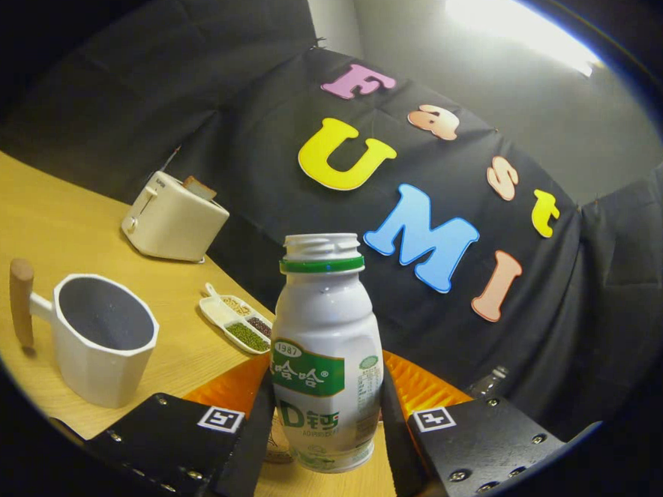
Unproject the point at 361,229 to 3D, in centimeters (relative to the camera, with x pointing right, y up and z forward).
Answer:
(8.9, 6.7, 73.0)

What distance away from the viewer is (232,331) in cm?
34.1

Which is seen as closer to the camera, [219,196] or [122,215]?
[122,215]

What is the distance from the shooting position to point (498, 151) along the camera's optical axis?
0.763 metres

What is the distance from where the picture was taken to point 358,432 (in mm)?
93

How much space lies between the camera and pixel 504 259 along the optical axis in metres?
0.707

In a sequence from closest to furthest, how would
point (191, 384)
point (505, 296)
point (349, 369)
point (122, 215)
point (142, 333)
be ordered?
point (349, 369) → point (142, 333) → point (191, 384) → point (122, 215) → point (505, 296)

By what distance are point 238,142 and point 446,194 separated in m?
0.761

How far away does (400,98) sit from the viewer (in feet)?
2.615

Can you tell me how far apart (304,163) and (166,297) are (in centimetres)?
62.2

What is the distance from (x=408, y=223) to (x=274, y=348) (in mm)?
695

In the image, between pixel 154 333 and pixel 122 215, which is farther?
pixel 122 215

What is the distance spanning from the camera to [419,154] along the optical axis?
760 millimetres

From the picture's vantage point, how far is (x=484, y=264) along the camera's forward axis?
2.319 feet

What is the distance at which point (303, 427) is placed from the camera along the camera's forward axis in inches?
3.56

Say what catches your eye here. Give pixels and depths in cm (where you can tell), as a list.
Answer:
- orange ribbed coaster [415,385]: 9.3 cm
- toaster [173,219]: 40.1 cm
- white cup [100,336]
- bottle [326,359]: 9.0 cm

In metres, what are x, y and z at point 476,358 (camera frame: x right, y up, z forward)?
(0.507, -0.433, 0.664)

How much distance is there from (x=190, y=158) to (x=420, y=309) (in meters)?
1.025
